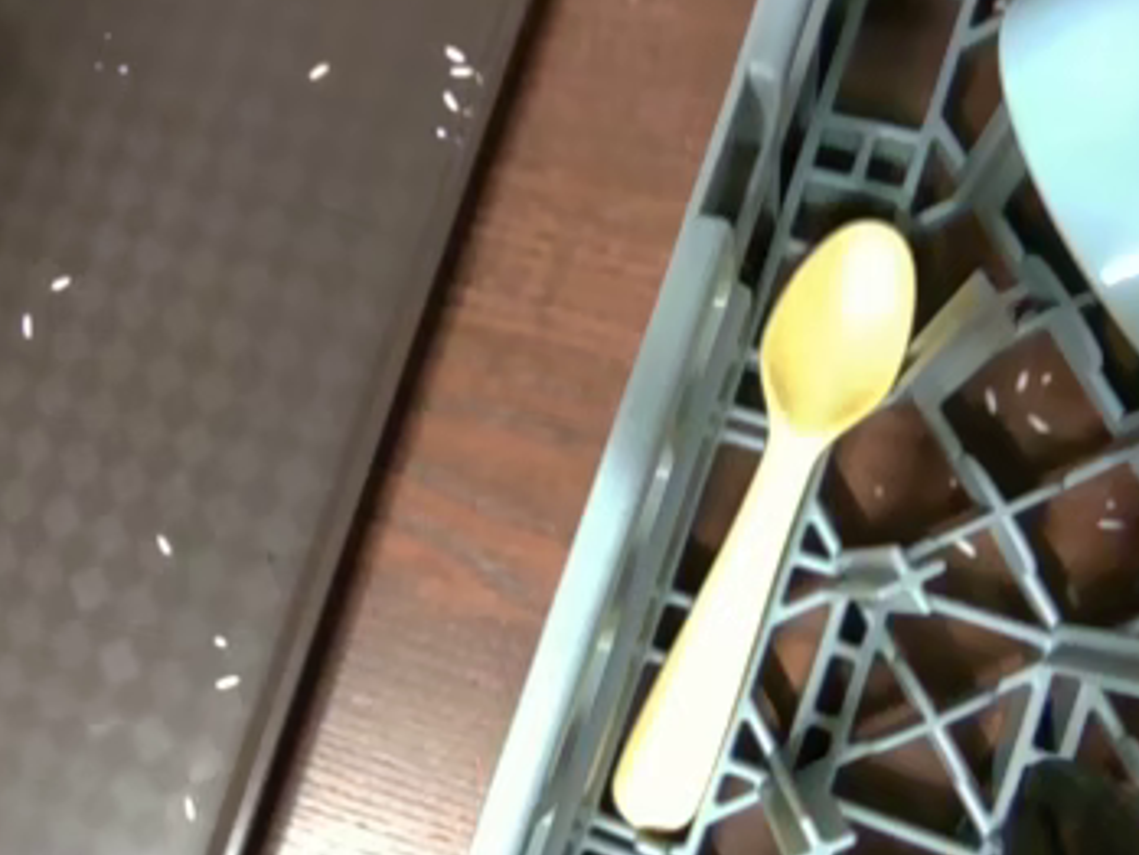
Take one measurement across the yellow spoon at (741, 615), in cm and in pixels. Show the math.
Physical size ~ 15.8 cm
Edges: (669, 831), (875, 222)
Size in the image = sqrt((875 - 669)**2 + (831 - 222)**2) = 643 px
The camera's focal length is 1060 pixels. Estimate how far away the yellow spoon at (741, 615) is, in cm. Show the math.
Distance from the camera = focal length * physical size / size in the image = 1060 * 15.8 / 643 = 26.0 cm
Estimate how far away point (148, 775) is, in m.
0.317
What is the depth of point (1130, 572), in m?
0.262
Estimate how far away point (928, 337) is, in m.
0.230
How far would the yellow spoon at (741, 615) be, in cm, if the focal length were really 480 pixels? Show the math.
Distance from the camera = focal length * physical size / size in the image = 480 * 15.8 / 643 = 11.8 cm
